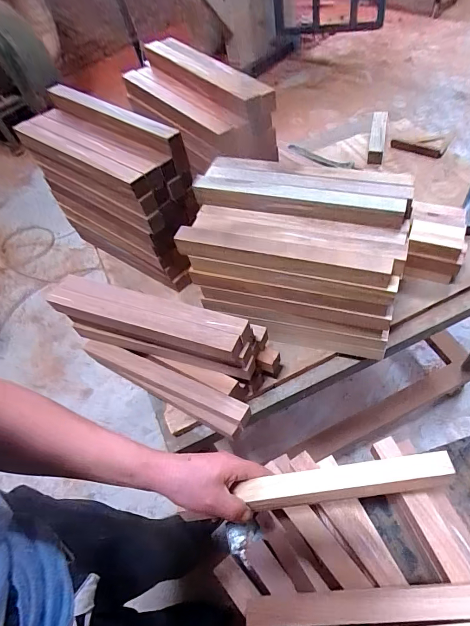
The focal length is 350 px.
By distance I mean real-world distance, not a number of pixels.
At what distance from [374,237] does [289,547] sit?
45.9 cm

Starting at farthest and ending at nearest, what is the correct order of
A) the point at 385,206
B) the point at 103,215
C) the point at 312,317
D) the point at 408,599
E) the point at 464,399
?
the point at 464,399 > the point at 103,215 > the point at 312,317 > the point at 385,206 > the point at 408,599

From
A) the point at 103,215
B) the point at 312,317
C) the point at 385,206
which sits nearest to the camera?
the point at 385,206

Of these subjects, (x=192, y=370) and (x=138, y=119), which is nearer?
(x=192, y=370)

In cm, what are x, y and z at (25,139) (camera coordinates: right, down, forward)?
(-36.8, -29.8, 81.1)

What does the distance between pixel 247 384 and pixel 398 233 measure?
337 mm

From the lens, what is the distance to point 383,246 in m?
0.496

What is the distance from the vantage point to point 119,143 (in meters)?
0.730

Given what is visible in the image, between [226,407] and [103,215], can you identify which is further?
[103,215]

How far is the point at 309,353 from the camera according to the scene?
25.72 inches

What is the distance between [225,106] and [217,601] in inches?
47.64

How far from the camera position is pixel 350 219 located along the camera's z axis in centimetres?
54.0

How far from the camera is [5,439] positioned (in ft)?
1.194

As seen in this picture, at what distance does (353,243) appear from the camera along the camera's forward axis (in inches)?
20.21

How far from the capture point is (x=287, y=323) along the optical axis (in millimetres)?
629

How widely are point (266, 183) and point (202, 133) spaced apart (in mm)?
175

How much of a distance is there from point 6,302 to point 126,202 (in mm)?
1573

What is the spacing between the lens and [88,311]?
1.972 feet

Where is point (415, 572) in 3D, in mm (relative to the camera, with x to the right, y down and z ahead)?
(246, 358, 386)

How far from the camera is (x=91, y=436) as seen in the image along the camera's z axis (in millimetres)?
384

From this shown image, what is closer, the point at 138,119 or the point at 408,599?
the point at 408,599

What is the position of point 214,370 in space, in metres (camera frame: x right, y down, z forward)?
(-0.028, 0.101, 0.583)

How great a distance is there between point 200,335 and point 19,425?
238 mm
